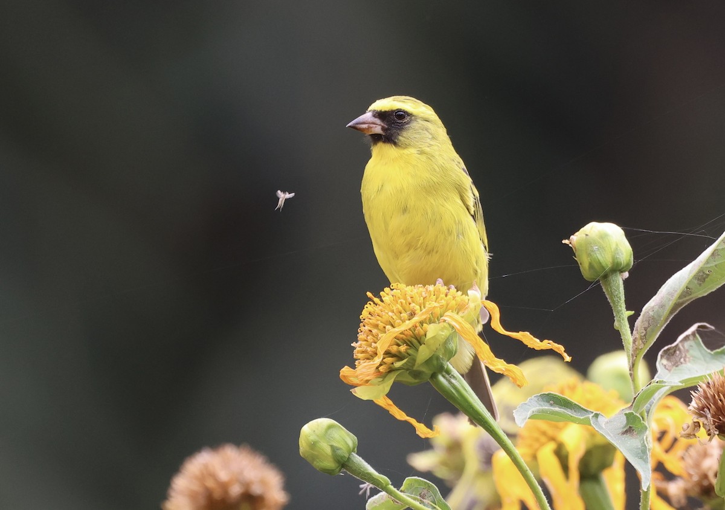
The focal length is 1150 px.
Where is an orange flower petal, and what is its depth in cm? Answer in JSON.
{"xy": [521, 333], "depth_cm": 31.2}
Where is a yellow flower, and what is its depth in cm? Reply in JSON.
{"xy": [423, 340], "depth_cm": 32.2}
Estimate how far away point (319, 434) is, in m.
0.342
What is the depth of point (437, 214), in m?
0.457
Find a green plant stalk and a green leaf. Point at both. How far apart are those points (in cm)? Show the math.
Green plant stalk: pixel (621, 322), depth ≈ 31.8 cm
Green leaf: pixel (609, 428), depth ≈ 27.1 cm
Gap across the image ≈ 2.6 cm
Depth gap = 31.8 - 27.1 = 4.7 cm
Total distance = √(gap across the image² + depth gap²) = √(2.6² + 4.7²) = 5.4 cm
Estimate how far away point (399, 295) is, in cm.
33.9
